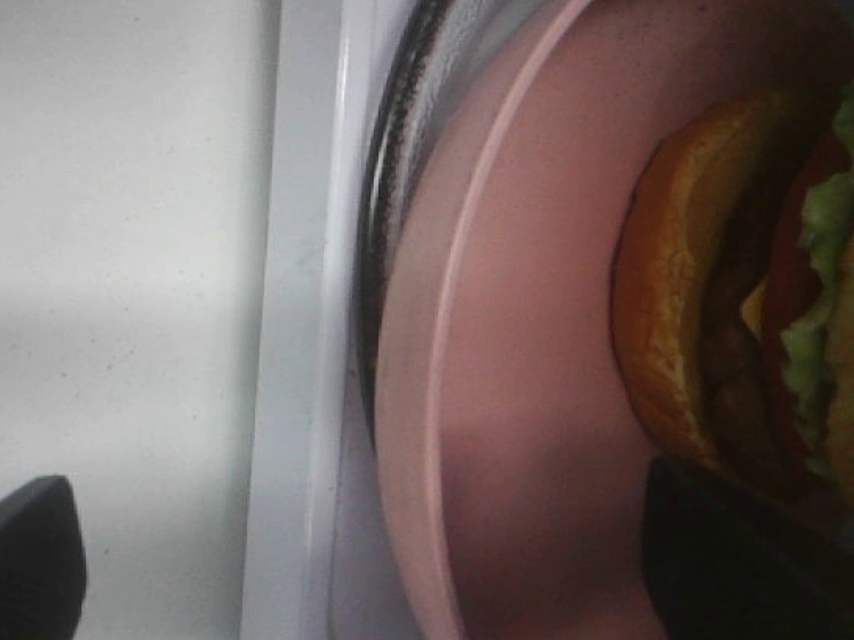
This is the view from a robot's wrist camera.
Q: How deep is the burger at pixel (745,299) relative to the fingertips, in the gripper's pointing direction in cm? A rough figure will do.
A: 6 cm
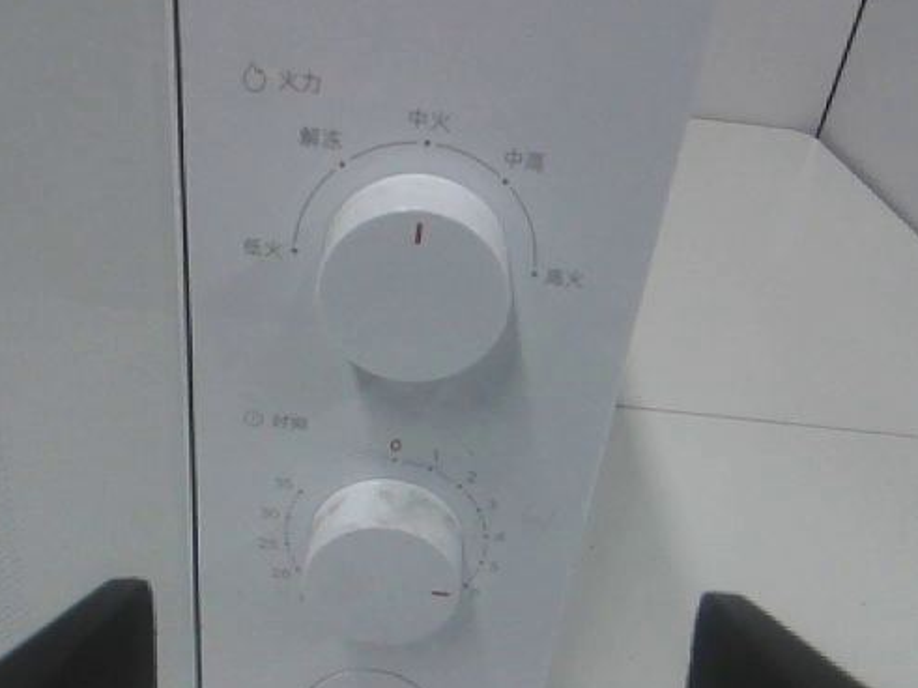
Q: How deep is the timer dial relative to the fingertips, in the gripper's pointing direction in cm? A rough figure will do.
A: 8 cm
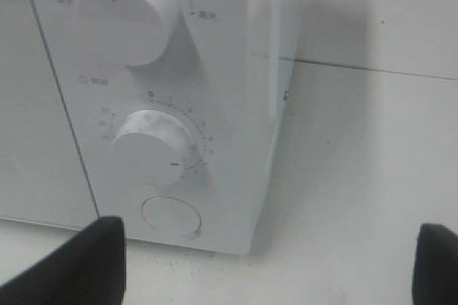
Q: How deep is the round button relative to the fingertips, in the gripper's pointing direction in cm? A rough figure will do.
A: 15 cm
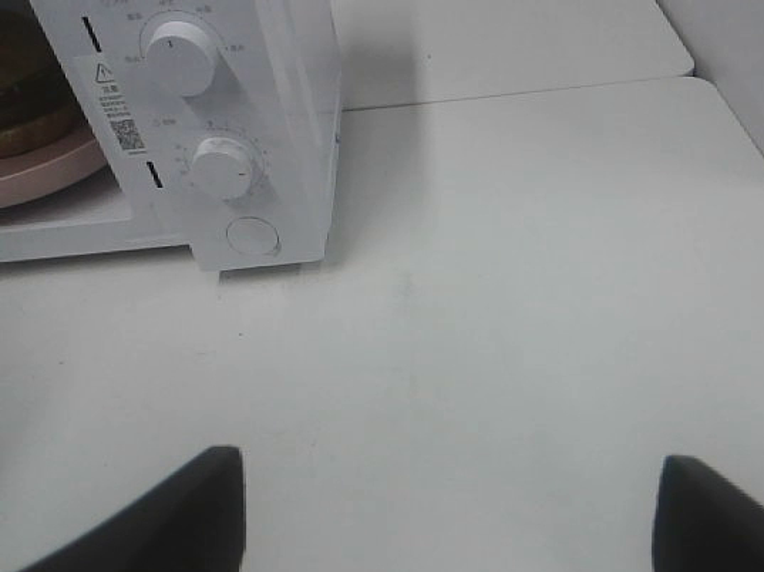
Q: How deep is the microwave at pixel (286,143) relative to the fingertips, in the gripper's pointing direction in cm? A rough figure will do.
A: 36 cm
